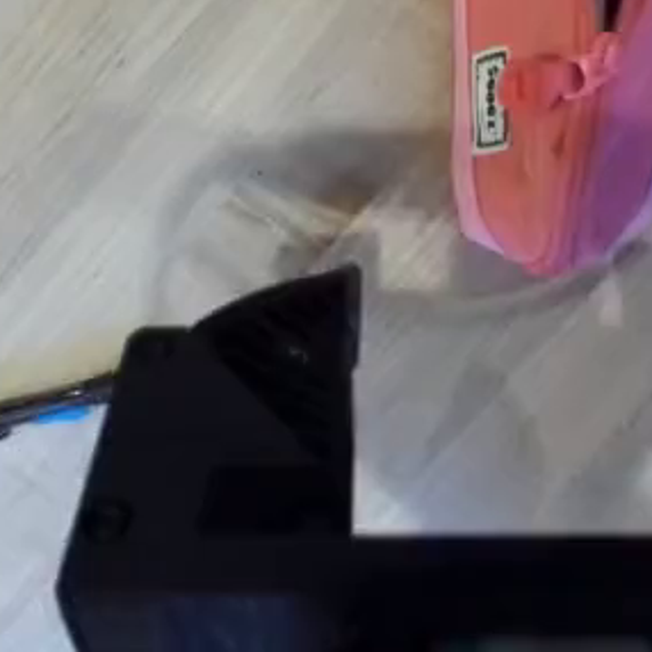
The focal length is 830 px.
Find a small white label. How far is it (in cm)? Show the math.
Pixel: (491, 119)
Edges: (489, 51), (492, 153)
Size in pixels = sqrt((492 - 489)^2 + (153 - 51)^2) = 102 px
Physical size ≈ 3.6 cm
Depth = focal length * physical size / size in pixels = 830 * 3.6 / 102 = 29.3 cm
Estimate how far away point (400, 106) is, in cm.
34.2
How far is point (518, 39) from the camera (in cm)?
27.4
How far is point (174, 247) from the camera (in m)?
0.349
